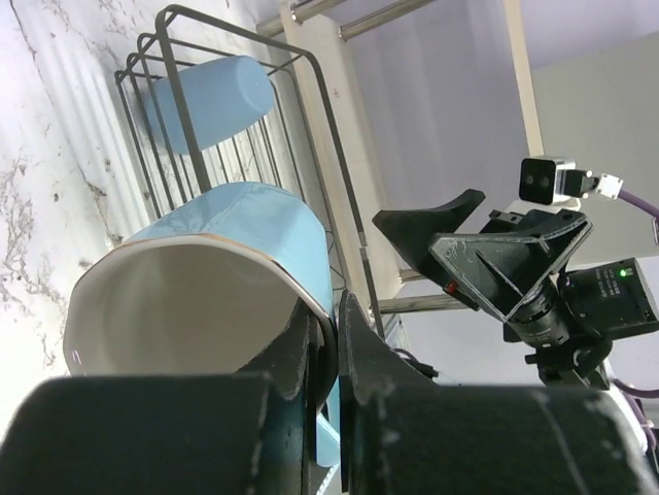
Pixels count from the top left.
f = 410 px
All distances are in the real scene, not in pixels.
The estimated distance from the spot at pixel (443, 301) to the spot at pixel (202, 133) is 0.401 metres.
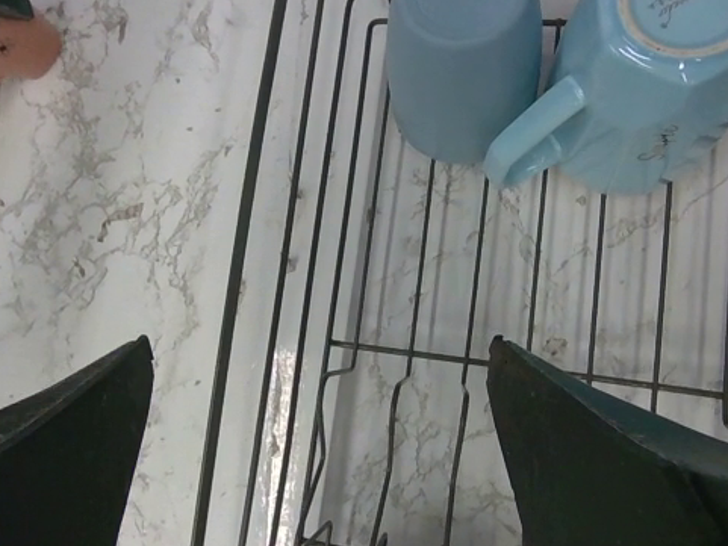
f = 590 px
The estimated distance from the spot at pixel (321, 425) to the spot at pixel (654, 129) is 0.228 metres.
